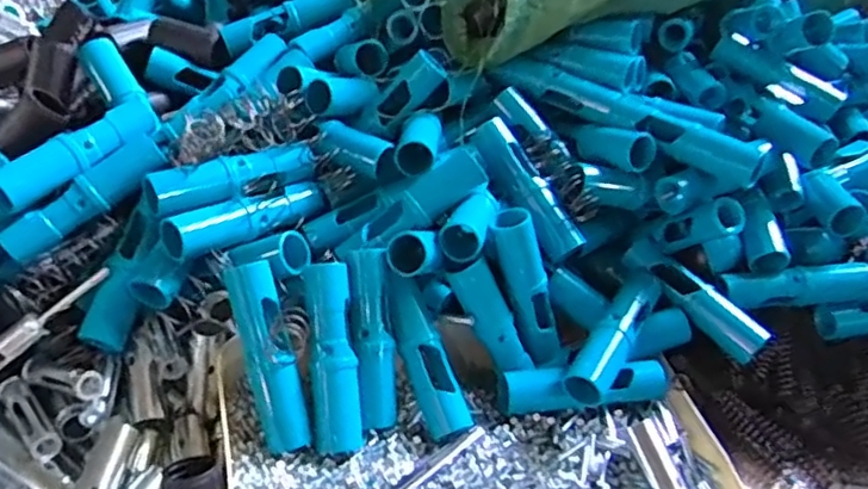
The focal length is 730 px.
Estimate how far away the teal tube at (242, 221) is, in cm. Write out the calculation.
Opposite edges: (162, 243), (323, 194)
True size ≈ 11.8 cm
Size in the image = √((323 − 162)² + (243 − 194)²) = 168 px
Depth = focal length × true size / size in the image = 730 × 11.8 / 168 = 51.3 cm
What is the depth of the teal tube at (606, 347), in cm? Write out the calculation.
Opposite edges: (653, 276), (576, 401)
True size ≈ 10.5 cm
Size in the image = √((653 − 576)² + (401 − 276)²) = 147 px
Depth = focal length × true size / size in the image = 730 × 10.5 / 147 = 52.1 cm
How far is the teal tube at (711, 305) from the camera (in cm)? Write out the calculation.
Opposite edges: (652, 264), (758, 353)
True size ≈ 10.5 cm
Size in the image = √((758 − 652)² + (353 − 264)²) = 138 px
Depth = focal length × true size / size in the image = 730 × 10.5 / 138 = 55.5 cm
